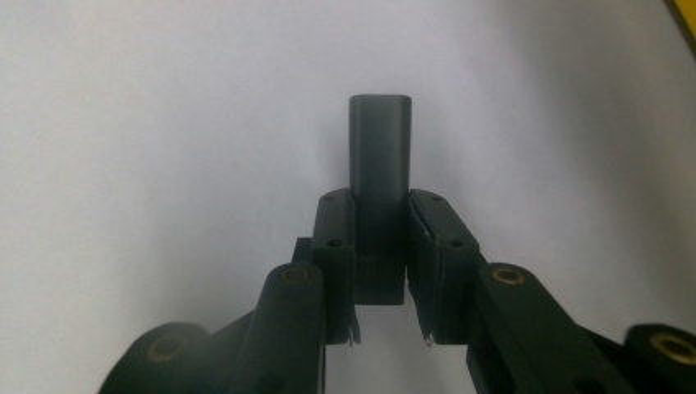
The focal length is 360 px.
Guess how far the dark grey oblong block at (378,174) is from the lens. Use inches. About 3.5 in.
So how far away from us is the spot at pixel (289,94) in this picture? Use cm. About 14.5 cm.
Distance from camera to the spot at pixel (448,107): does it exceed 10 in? No.
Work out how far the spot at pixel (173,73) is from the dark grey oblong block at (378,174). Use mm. About 110 mm.
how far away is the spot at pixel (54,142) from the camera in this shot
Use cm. About 14.5 cm.
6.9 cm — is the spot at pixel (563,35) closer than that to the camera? No.
